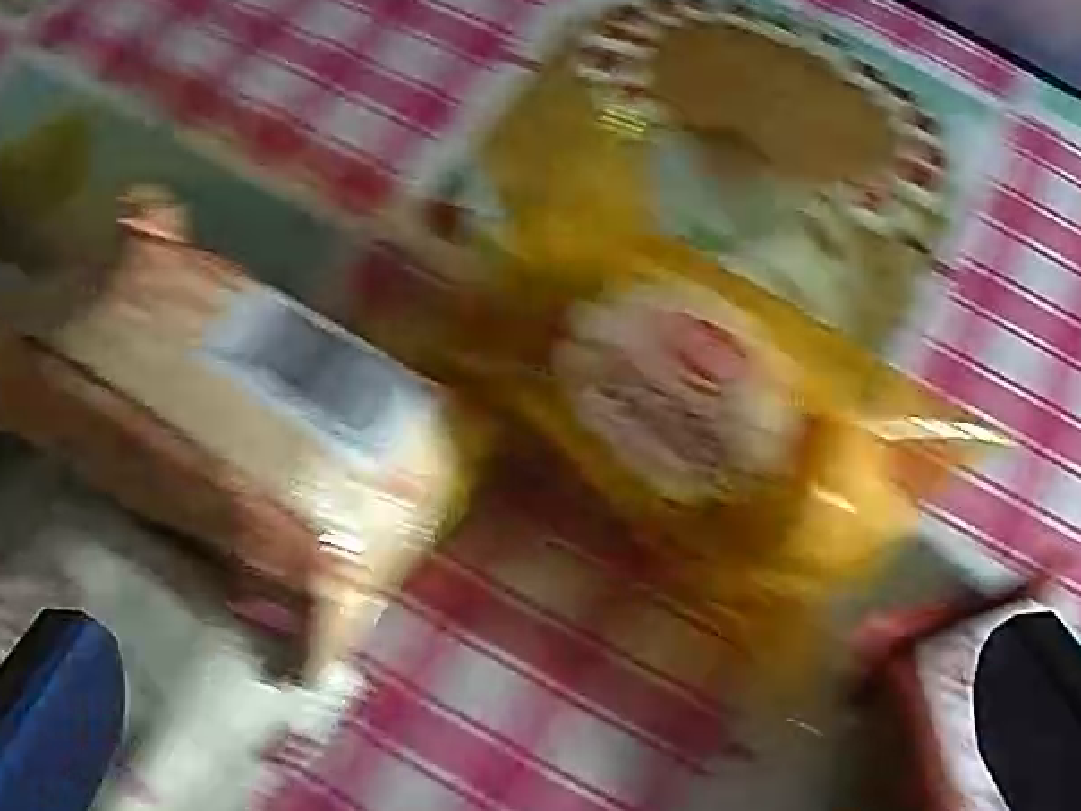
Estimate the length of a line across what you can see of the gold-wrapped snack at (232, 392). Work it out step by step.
Real size ≈ 4.9 cm
Edge pixels: (142, 518), (297, 303)
Size in the image = √((297 - 142)² + (518 - 303)²) = 265 px
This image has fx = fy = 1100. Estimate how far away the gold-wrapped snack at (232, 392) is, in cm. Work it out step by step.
Depth = focal length · real size / size in the image = 1100 · 4.9 / 265 = 20.3 cm
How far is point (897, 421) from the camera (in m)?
0.194
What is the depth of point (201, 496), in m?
0.183
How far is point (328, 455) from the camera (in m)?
0.187
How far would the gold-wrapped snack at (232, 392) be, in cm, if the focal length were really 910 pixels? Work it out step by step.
Depth = focal length · real size / size in the image = 910 · 4.9 / 265 = 16.8 cm
